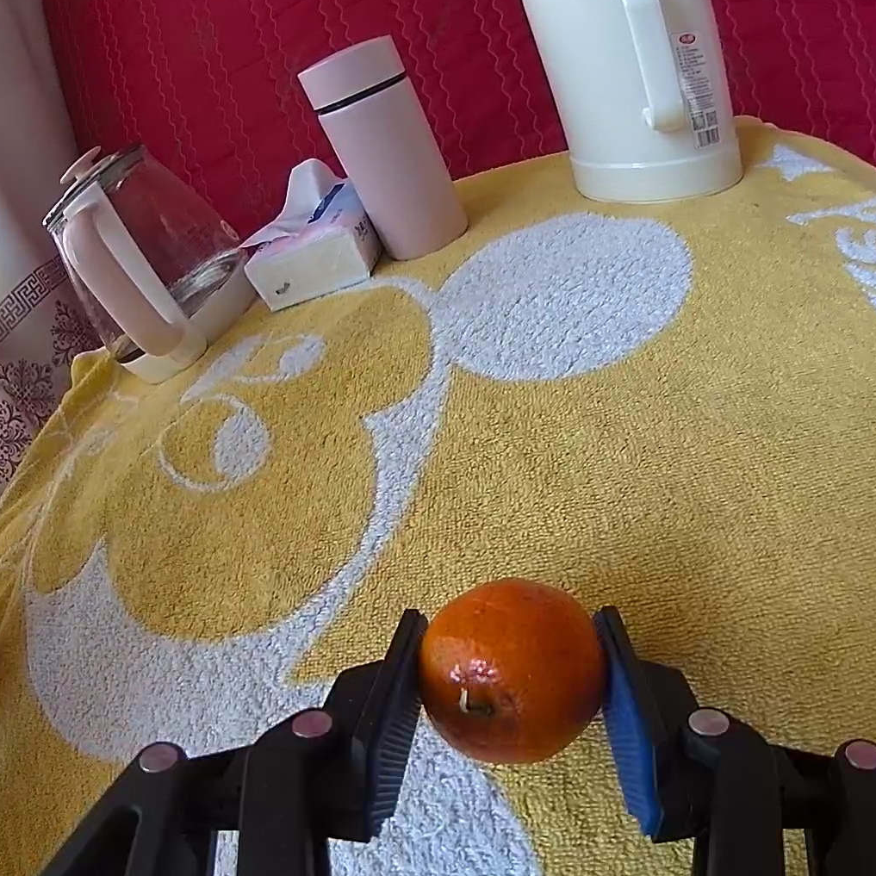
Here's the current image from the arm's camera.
Should a person facing the camera turn left to look at the white thermos jug?
Answer: Yes
For a viewer looking at a mirror reflection of this photo, which item sits on the right-hand side, the orange near [512, 667] or the white thermos jug?
Answer: The orange
Suppose you skip the orange near [512, 667] except when it is nearer the camera than the white thermos jug. Do you skip the orange near [512, 667]?
Answer: No
